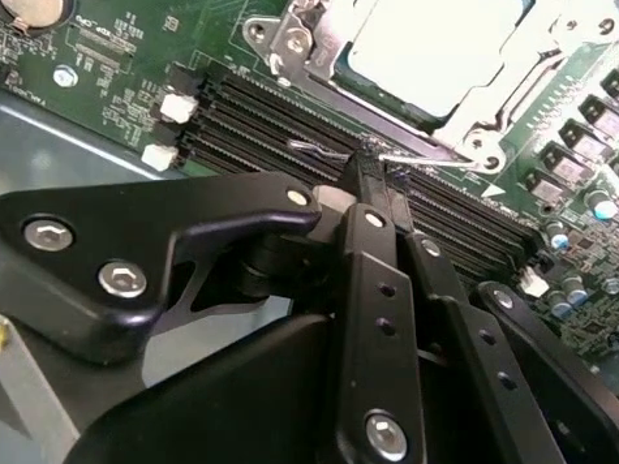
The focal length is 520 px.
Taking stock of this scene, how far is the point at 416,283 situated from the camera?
110mm

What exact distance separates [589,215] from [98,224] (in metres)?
0.182

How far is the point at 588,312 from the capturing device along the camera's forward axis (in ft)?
0.740

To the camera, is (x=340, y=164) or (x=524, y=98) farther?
(x=340, y=164)

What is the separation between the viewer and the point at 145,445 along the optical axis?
0.057 metres

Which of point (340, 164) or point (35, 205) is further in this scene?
point (340, 164)

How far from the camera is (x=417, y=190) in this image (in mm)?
193

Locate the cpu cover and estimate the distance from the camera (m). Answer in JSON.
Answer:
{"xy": [305, 8], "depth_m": 0.154}

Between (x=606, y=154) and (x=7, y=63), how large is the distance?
0.693ft

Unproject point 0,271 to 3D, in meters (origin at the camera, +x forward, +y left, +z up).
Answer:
(0.069, 0.040, -0.005)

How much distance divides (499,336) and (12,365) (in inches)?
3.12

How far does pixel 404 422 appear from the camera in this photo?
0.066 metres

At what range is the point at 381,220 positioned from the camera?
121 millimetres

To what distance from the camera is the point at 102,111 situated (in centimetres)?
18.6

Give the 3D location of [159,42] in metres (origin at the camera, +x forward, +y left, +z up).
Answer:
(0.170, 0.049, 0.062)

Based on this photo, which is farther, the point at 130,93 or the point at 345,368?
the point at 130,93

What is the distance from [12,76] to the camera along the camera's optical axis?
0.181 metres

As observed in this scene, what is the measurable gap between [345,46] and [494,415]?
0.121 metres
